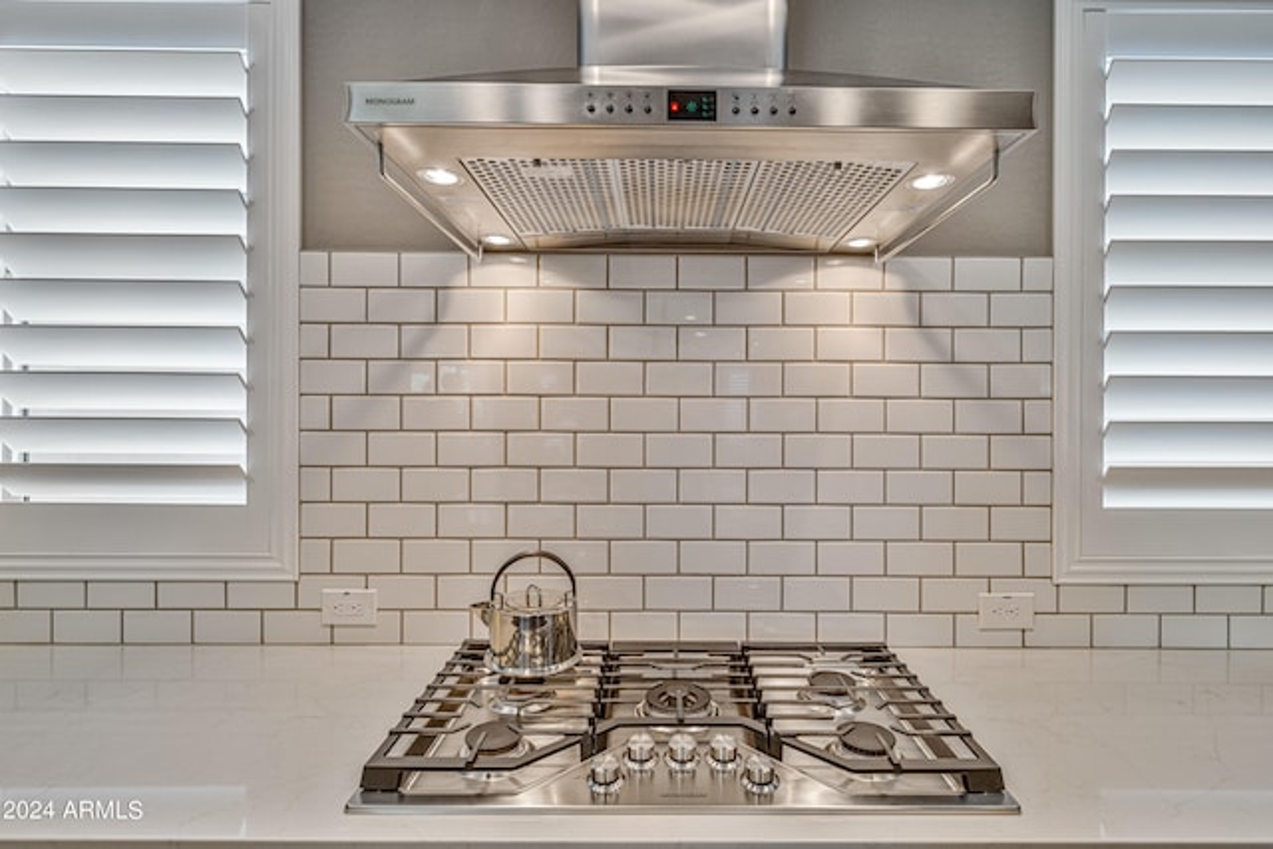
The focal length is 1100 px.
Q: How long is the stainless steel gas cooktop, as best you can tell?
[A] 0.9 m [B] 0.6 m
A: [A] 0.9 m
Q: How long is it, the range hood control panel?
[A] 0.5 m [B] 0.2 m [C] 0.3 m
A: [C] 0.3 m
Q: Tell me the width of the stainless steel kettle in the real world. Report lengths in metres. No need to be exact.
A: 0.2 m
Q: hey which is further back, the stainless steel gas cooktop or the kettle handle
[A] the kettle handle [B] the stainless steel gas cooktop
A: [A] the kettle handle
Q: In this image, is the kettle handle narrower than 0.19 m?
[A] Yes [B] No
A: [A] Yes
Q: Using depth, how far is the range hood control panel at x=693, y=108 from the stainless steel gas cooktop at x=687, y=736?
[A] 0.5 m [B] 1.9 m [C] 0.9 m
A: [C] 0.9 m
